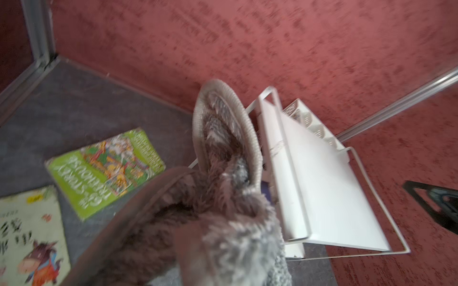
[request] Looking at this photo's reflection in a mirror, which side of the picture is the green book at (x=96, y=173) on, left or right?
A: left
B: right
[reply] B
[request] Suppose a fan blew on the green book from the side that faces away from the centre of the picture. Which way would it get pushed, right or left?
A: left
B: right
[reply] B
